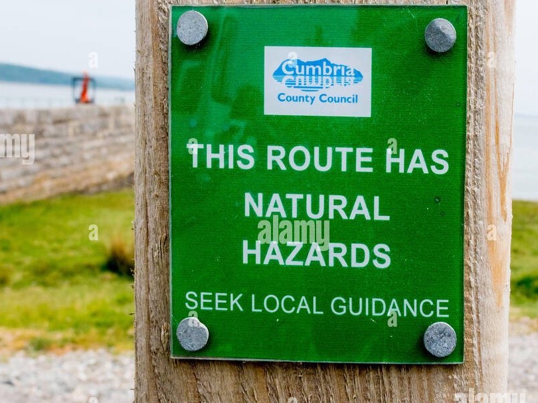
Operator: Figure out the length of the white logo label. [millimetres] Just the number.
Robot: 39
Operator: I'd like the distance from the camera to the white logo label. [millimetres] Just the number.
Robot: 396
